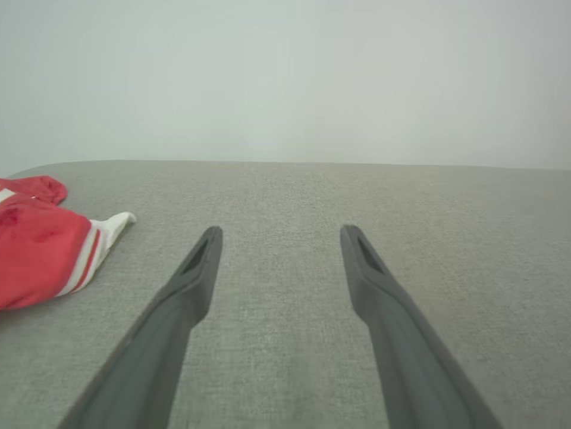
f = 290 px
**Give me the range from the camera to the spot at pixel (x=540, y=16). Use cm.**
50.3

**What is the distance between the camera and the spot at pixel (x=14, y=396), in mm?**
139

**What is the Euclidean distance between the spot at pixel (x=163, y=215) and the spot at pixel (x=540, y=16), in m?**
0.707

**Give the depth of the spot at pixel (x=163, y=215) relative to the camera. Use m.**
0.277

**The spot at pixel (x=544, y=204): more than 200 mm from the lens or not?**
Yes.

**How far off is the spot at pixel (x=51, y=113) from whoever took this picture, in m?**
0.514

